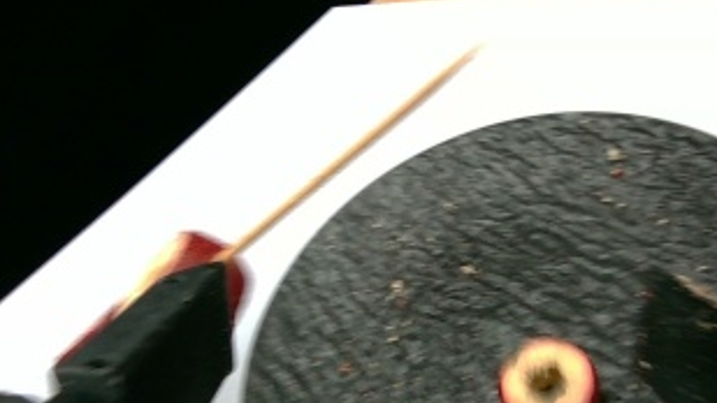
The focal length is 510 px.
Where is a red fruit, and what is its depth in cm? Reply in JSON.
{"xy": [548, 378], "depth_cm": 15.0}
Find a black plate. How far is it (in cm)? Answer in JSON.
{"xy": [490, 248], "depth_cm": 21.3}
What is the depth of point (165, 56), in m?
0.855
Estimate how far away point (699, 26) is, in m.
0.259
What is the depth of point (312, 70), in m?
0.473
